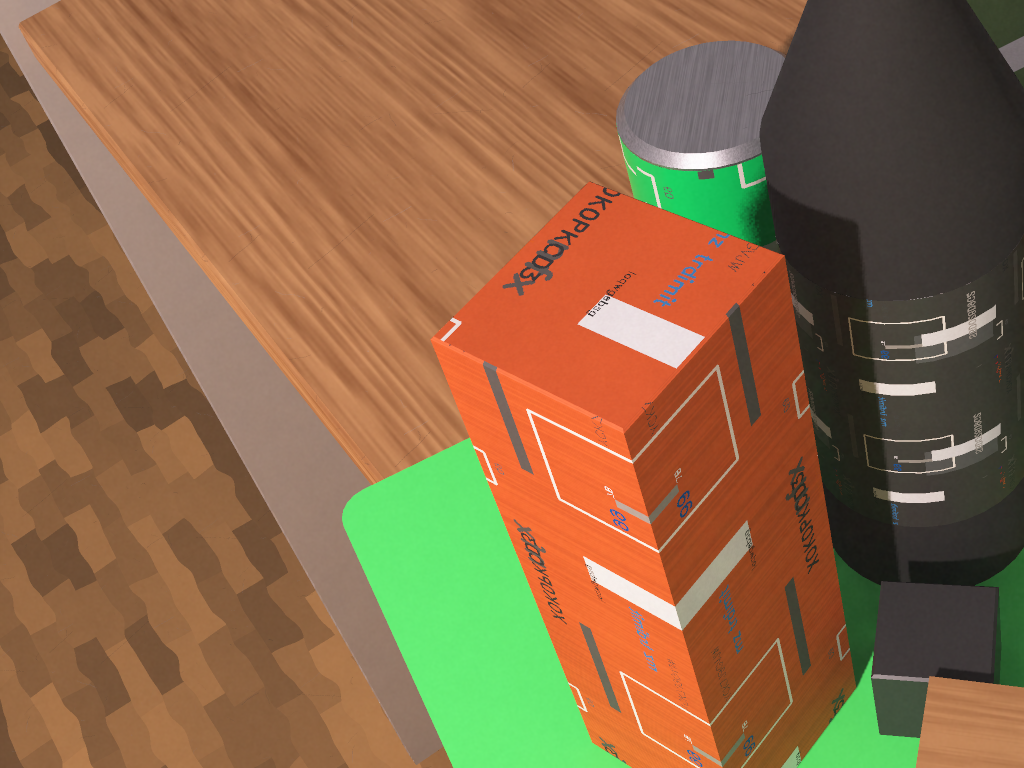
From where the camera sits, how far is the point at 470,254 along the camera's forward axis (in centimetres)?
76.7

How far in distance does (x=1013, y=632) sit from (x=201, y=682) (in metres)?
1.341

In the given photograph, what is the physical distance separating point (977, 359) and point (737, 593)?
0.107m

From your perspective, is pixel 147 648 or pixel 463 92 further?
pixel 147 648

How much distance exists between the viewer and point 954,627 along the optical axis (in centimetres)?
53.1

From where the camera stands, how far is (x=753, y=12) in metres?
0.838

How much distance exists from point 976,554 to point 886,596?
46mm

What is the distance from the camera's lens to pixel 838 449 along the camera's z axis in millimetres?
548

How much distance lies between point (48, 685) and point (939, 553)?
1455 millimetres

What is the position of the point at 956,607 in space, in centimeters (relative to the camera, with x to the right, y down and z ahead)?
(14.4, 7.2, 53.6)

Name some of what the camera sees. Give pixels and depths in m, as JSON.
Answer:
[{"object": "box", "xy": [660, 481], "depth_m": 0.413}]

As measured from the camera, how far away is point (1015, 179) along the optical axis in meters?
0.463

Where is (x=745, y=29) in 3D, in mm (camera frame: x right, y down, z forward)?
(117, -178, 831)

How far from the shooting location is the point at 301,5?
94.4cm

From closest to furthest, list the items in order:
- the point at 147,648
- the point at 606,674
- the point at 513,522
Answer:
the point at 513,522, the point at 606,674, the point at 147,648

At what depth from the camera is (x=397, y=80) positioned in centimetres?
87.3

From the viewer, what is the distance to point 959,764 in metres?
0.493

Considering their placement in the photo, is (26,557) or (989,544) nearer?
(989,544)
